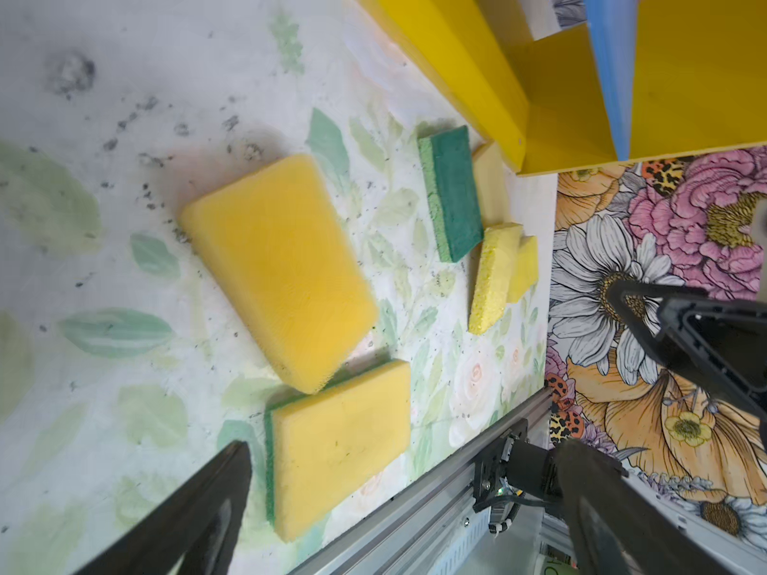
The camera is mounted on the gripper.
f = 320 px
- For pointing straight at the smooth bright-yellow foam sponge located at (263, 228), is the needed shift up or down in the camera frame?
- Up.
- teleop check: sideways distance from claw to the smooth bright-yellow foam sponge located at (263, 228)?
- 6.8 cm to the left.
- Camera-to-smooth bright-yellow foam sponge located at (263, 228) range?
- About 15.8 cm.
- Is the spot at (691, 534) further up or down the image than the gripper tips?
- Down.
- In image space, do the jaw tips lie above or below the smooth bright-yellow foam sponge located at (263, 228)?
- Below.
